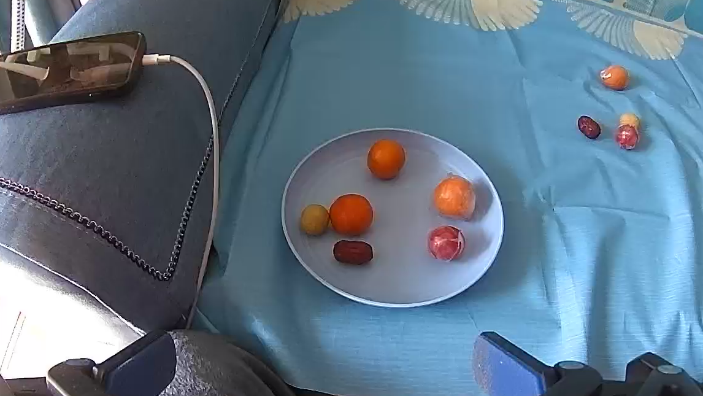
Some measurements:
If you cut out the small yellow fruit at pixel (315,220) and the phone at pixel (76,70) and pasted them in a row reversing their left-to-right order, which would be leftmost, the small yellow fruit at pixel (315,220) or the phone at pixel (76,70)? The small yellow fruit.
Would moving the small yellow fruit at pixel (315,220) a bit to the left, as the camera sees it, bring it sideways closer to the phone at pixel (76,70)? Yes.
